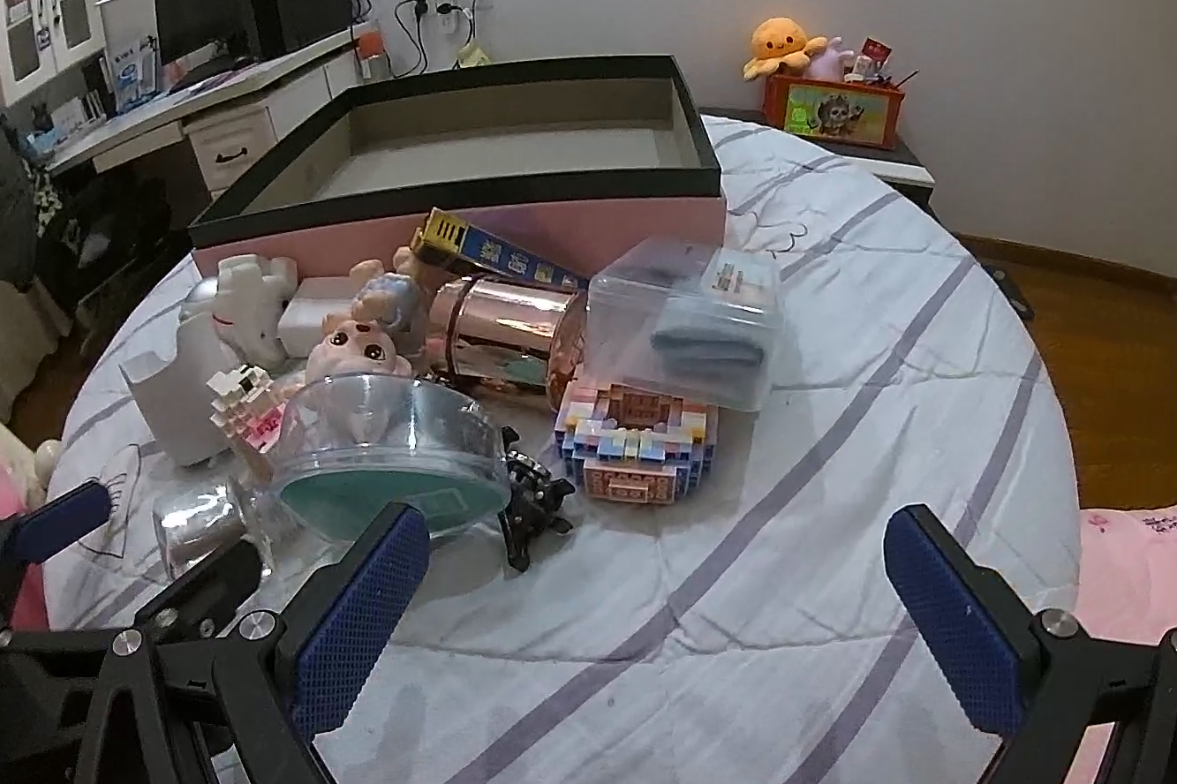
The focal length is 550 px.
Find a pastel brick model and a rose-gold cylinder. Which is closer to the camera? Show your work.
Pastel brick model: pixel (627, 445), depth ≈ 16.1 cm
Rose-gold cylinder: pixel (489, 329), depth ≈ 18.1 cm
Comparison: 16.1 < 18.1
Closer: pastel brick model
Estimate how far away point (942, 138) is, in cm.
136.4
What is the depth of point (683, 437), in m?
0.163
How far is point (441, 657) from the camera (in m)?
0.128
